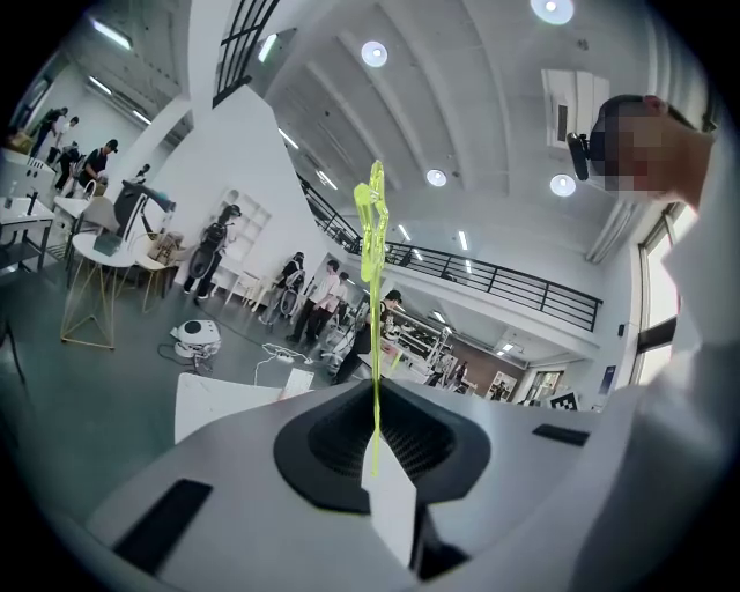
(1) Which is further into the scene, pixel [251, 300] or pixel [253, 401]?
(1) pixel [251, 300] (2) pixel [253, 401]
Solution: 1
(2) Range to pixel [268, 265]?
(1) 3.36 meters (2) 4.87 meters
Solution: 1
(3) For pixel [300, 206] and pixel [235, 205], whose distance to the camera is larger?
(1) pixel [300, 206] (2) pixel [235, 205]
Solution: 1
